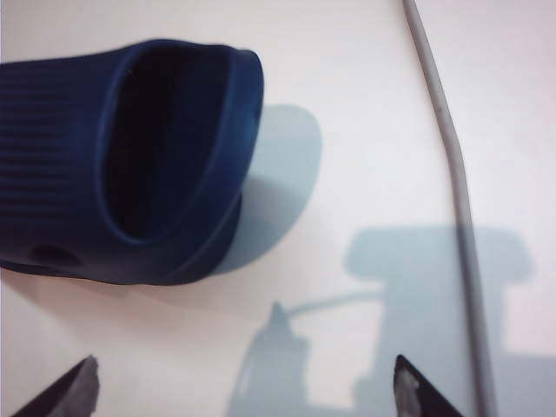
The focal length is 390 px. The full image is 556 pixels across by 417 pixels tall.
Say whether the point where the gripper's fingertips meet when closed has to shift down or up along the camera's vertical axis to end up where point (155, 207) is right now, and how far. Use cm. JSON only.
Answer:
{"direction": "up", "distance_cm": 3.7}

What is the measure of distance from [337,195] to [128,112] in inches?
4.82

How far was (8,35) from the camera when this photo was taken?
46.8 centimetres

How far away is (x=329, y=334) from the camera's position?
21.1cm

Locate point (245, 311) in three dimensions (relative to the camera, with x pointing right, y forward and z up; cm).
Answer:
(-2.2, 23.4, -6.2)

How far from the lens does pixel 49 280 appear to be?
1.001 ft

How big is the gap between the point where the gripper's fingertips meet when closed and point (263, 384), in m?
0.134

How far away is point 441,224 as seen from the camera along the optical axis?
0.207 meters

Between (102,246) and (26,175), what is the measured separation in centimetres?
4.7

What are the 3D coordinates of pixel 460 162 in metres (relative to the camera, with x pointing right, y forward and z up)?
(0.095, 0.212, 0.024)

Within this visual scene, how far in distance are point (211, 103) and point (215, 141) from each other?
2.0 centimetres

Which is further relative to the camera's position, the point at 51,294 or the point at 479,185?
the point at 51,294

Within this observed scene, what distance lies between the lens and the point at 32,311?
11.84 inches

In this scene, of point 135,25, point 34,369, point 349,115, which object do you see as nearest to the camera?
point 349,115

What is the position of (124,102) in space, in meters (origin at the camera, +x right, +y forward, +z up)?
(-0.072, 0.180, 0.047)

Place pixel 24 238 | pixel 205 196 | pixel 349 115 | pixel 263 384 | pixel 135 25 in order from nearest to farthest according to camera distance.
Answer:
pixel 205 196 → pixel 24 238 → pixel 263 384 → pixel 349 115 → pixel 135 25

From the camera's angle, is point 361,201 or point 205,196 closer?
point 205,196

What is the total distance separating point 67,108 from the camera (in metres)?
0.176

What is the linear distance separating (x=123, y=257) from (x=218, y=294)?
83 millimetres

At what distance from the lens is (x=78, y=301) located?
28.7 centimetres

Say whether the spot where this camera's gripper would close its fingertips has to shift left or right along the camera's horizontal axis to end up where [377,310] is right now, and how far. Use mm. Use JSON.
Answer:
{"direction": "right", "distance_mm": 58}

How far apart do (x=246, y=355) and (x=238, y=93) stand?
0.147 meters

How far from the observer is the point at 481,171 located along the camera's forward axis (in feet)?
0.682

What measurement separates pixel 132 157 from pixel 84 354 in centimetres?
16.2

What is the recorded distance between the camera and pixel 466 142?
0.708 ft

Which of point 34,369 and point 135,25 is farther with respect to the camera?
point 135,25

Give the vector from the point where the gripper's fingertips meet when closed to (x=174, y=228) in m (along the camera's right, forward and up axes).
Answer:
(-0.036, 0.066, 0.028)
